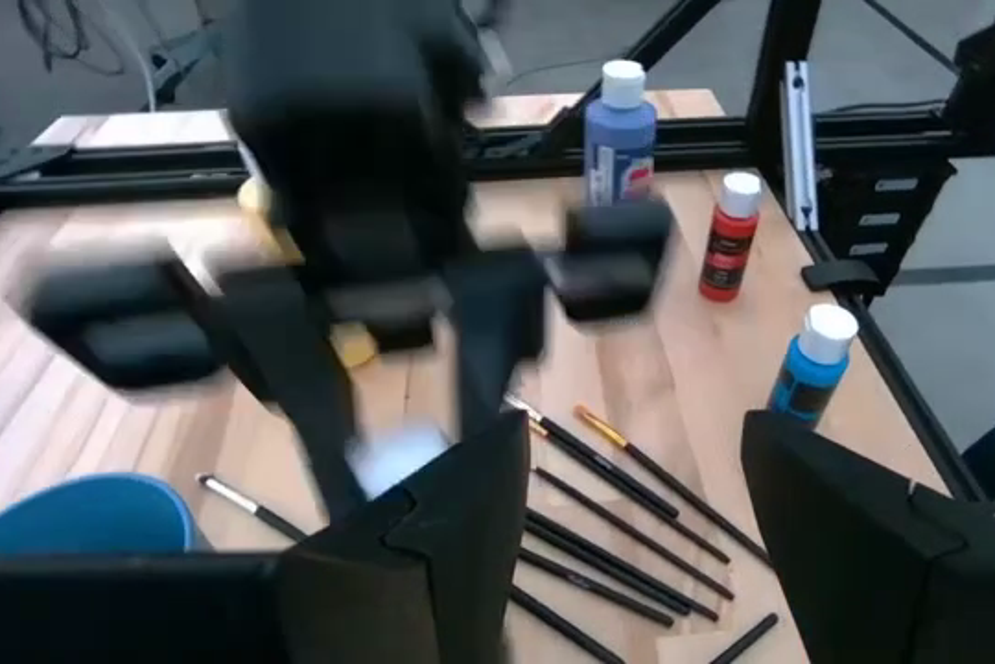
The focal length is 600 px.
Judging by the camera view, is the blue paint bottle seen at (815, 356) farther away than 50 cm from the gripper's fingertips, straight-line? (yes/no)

No

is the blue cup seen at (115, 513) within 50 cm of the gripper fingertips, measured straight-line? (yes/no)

Yes

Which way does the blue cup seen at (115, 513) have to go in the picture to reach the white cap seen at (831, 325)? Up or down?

up

